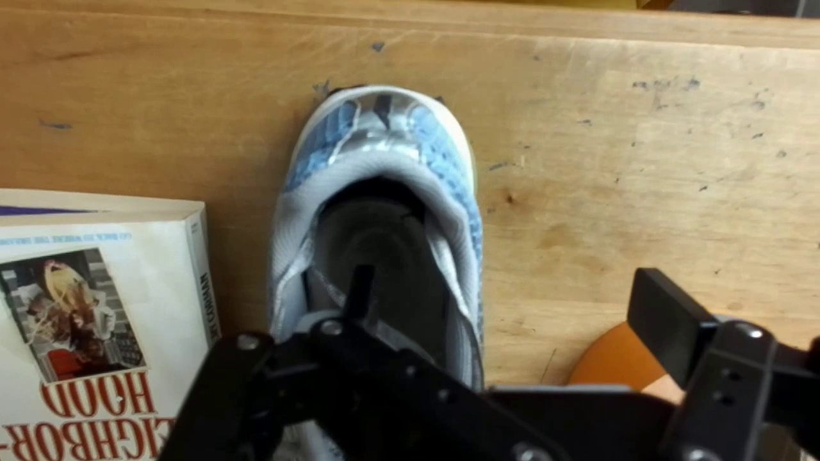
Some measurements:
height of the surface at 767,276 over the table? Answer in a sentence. Measured up from the table, the surface at 767,276 is at 0.0 inches.
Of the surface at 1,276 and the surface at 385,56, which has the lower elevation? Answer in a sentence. Of the surface at 1,276 and the surface at 385,56, the surface at 385,56 is lower.
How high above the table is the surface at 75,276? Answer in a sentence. Relative to the table, the height of the surface at 75,276 is 1.8 inches.
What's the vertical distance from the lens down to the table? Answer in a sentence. The camera is 8.9 inches above the table.
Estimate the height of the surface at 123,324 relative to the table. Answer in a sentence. Relative to the table, the height of the surface at 123,324 is 1.8 inches.
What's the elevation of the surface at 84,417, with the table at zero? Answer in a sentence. The surface at 84,417 is 1.8 inches above the table.
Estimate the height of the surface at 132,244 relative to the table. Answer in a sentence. Relative to the table, the height of the surface at 132,244 is 1.8 inches.
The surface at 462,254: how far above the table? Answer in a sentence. Relative to the table, the height of the surface at 462,254 is 3.4 inches.
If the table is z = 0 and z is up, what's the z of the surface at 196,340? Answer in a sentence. The surface at 196,340 is 1.8 inches above the table.
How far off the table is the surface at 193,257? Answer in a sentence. Measured up from the table, the surface at 193,257 is at 1.7 inches.
